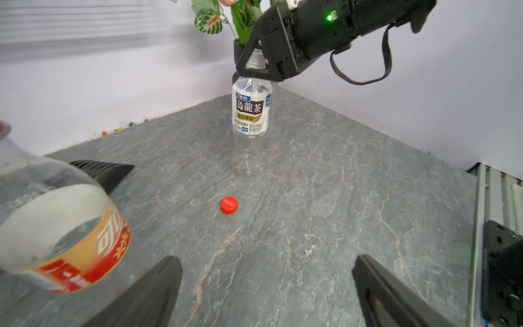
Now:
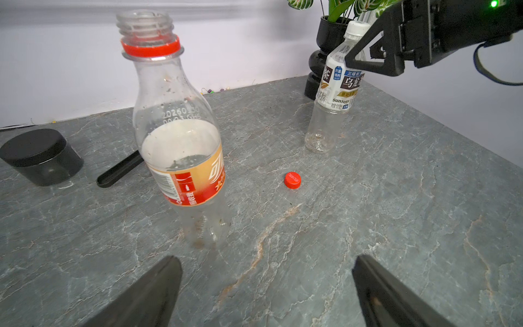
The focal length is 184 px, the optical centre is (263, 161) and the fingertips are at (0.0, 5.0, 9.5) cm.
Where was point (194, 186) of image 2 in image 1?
[78, 269]
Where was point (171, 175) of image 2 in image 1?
[35, 271]
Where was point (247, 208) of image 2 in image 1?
[182, 250]
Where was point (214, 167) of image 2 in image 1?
[102, 239]
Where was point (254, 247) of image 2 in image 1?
[193, 292]
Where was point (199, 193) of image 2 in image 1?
[89, 272]
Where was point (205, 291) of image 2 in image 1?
out of view
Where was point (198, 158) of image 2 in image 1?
[69, 240]
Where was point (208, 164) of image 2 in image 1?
[90, 240]
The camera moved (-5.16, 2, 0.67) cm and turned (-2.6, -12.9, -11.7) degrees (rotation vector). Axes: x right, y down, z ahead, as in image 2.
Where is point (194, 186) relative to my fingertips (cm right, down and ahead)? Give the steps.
Match in image 1: (78, 269)
Lens distortion: small
Corrected for the turn = (78, 269) rotated by (2.6, 12.9, 11.7) degrees = (136, 213)
Disparity in x = 136 - 194 = -58 px
Pixels from centre = 136 - 263 = -127 px
Depth = (focal length · move right - pixels from centre · move ahead) / disparity = (184 · (-5.16) - (-127) · 0.67) / (-58) = (-949.44 - (-85.09)) / (-58) = -864.35 / (-58) = 14.9 cm
Right of the camera = (x - centre x) · depth / focal length = (194 - 263) · 14.9 / 184 = -5.6 cm
Down from the camera = (y - centre y) · depth / focal length = (186 - 161) · 14.9 / 184 = 2.0 cm
Offset = (right, down, depth) - fingertips = (-5.6, 2.0, 14.9) - (0.0, 5.0, 9.5) = (-5.6, -3.0, 5.4) cm
Would closing now pinch that exact spot? no
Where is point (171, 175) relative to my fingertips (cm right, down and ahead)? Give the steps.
Match in image 1: (35, 271)
Lens distortion: small
Corrected for the turn = (35, 271) rotated by (2.6, 12.9, 11.7) degrees = (109, 205)
Disparity in x = 109 - 171 = -62 px
Pixels from centre = 109 - 263 = -154 px
Depth = (focal length · move right - pixels from centre · move ahead) / disparity = (184 · (-5.16) - (-154) · 0.67) / (-62) = (-949.44 - (-103.18)) / (-62) = -846.26 / (-62) = 13.6 cm
Right of the camera = (x - centre x) · depth / focal length = (171 - 263) · 13.6 / 184 = -6.8 cm
Down from the camera = (y - centre y) · depth / focal length = (175 - 161) · 13.6 / 184 = 1.0 cm
Offset = (right, down, depth) - fingertips = (-6.8, 1.0, 13.6) - (0.0, 5.0, 9.5) = (-6.8, -4.0, 4.1) cm
Would closing now pinch that exact spot? no
